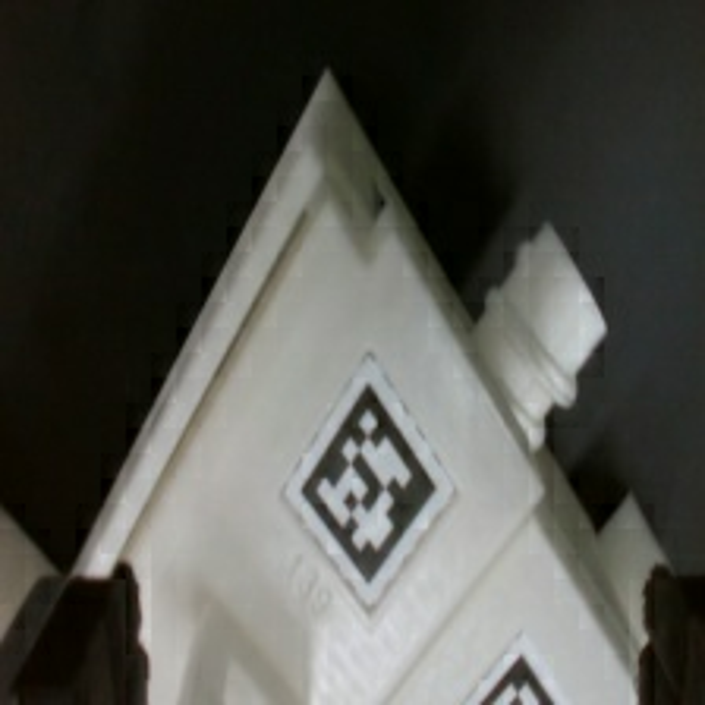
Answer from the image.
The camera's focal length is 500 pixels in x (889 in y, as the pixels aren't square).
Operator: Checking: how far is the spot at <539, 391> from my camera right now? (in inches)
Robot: 4.6 in.
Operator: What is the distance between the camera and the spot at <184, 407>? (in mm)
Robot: 96 mm.
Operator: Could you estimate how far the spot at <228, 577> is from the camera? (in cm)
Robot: 10.7 cm.
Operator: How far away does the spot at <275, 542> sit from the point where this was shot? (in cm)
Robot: 10.5 cm.
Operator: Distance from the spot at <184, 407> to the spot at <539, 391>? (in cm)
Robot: 7.8 cm.
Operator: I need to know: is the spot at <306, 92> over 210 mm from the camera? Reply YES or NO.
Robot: NO.
